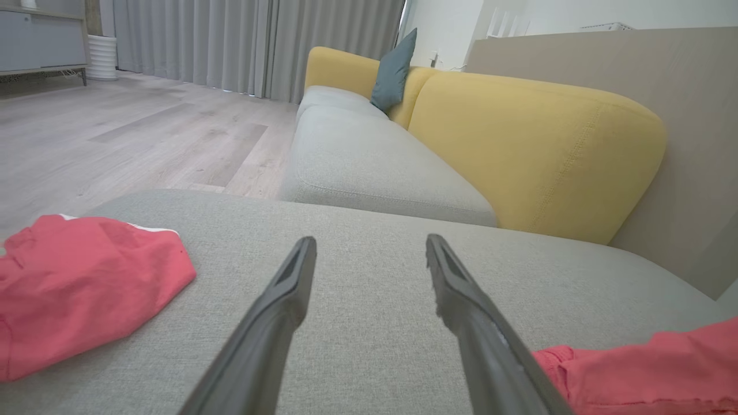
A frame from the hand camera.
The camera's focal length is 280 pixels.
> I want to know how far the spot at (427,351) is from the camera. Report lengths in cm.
25 centimetres, roughly.
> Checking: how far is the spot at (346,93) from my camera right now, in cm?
It's about 224 centimetres away.
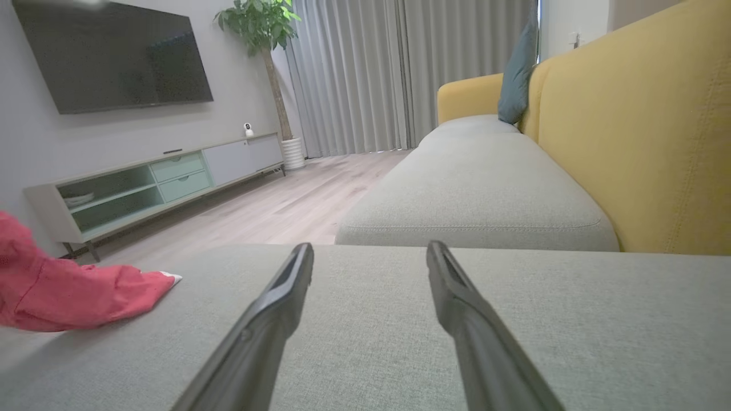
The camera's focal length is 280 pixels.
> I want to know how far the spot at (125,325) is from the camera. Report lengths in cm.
34 centimetres, roughly.
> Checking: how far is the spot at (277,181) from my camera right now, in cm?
It's about 302 centimetres away.
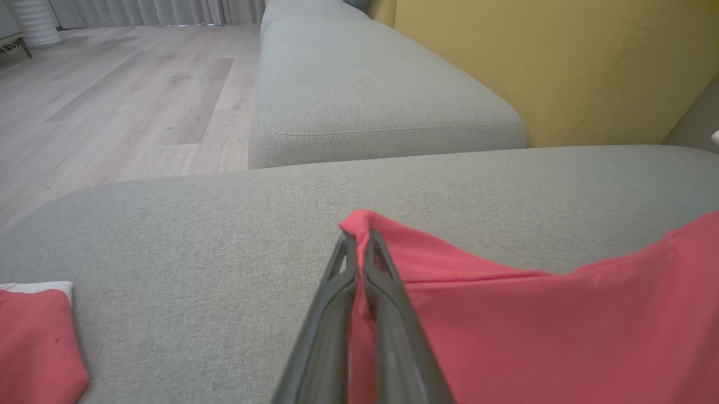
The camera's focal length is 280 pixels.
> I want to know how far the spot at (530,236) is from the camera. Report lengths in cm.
24 centimetres, roughly.
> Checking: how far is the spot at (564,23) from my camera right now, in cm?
It's about 50 centimetres away.
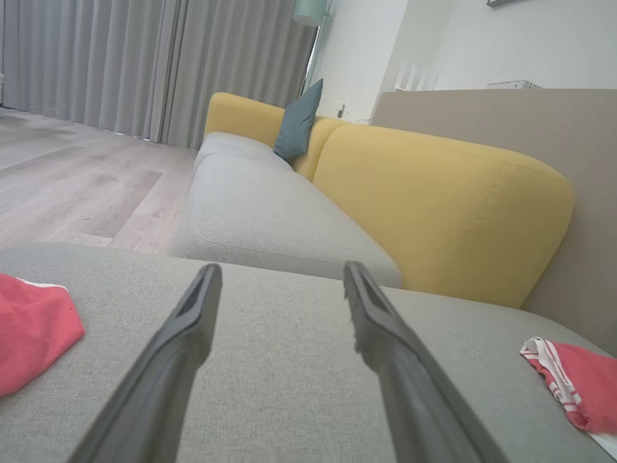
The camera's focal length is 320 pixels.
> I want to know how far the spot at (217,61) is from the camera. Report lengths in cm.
338 centimetres, roughly.
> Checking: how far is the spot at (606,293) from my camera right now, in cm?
It's about 73 centimetres away.
